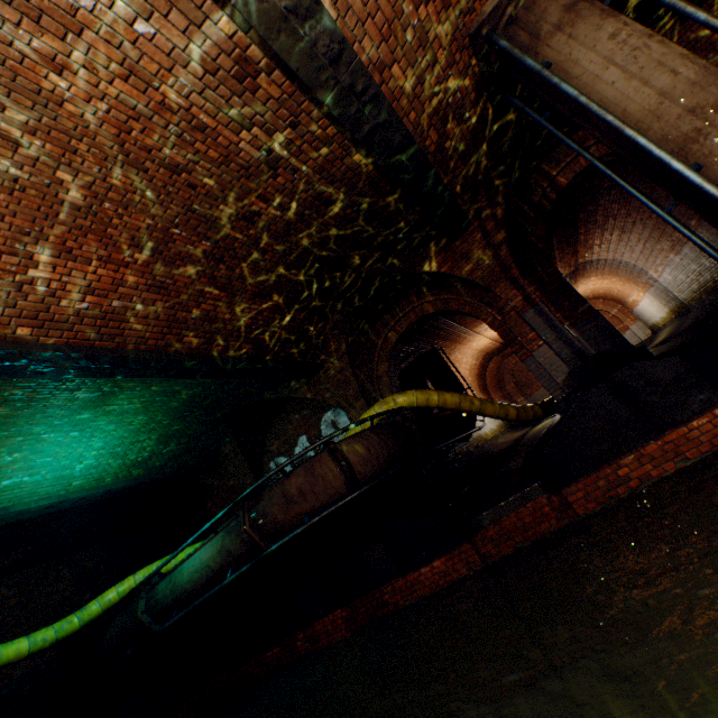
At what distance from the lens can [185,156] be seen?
4.07 m

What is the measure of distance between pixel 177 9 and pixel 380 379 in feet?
26.9

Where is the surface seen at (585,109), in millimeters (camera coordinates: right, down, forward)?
(2561, -2827, 4066)

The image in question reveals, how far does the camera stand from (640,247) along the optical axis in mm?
13930

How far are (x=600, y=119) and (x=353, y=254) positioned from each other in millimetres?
4266

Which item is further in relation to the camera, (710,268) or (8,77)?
(710,268)

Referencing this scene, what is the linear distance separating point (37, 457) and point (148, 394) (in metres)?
2.39

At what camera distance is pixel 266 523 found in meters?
6.34

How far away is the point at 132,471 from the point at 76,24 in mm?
9112

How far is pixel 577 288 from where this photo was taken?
2022 cm

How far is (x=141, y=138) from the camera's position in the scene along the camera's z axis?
372cm

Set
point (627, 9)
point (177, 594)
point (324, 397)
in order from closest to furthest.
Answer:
point (627, 9)
point (177, 594)
point (324, 397)

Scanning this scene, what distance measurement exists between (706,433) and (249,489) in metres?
7.02

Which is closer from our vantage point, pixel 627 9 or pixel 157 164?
pixel 157 164

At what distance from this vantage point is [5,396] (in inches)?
209

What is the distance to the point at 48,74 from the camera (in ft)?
9.84

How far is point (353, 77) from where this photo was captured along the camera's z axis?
391cm

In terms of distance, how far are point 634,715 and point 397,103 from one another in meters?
9.26

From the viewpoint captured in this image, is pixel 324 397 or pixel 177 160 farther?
pixel 324 397

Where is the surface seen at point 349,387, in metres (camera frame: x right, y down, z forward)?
(-0.27, 0.80, 9.99)

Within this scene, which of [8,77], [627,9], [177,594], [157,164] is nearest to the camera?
[8,77]

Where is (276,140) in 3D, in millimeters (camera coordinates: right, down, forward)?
(-995, -2633, 4332)

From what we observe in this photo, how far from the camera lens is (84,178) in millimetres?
3768
